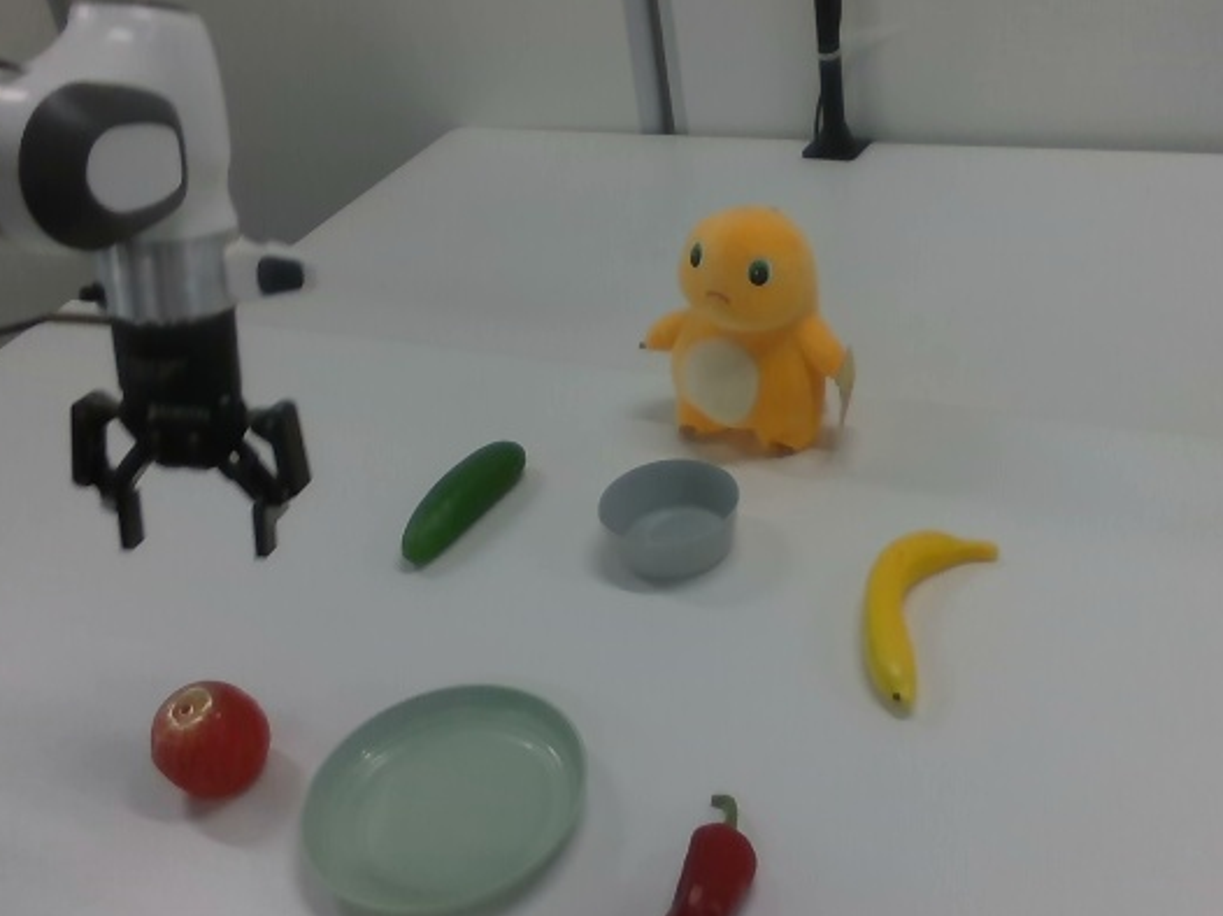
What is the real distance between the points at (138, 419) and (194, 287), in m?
0.112
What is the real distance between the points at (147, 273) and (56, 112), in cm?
12.8
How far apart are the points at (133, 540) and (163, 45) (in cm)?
33.3
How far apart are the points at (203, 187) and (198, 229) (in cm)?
2.5
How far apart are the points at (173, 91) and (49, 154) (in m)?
0.102
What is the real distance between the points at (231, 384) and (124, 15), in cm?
23.0
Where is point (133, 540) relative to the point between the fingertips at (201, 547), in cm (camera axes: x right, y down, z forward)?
-4.4, -0.5, -0.3
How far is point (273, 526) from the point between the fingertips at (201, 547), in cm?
6.0
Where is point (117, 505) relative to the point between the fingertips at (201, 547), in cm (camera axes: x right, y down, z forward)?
-5.2, -2.9, -1.0
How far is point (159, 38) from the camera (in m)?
0.798
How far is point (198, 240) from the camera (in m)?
0.843
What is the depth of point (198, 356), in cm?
87.0
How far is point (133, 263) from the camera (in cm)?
83.5
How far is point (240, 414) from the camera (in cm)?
90.5
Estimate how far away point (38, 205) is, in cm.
73.3
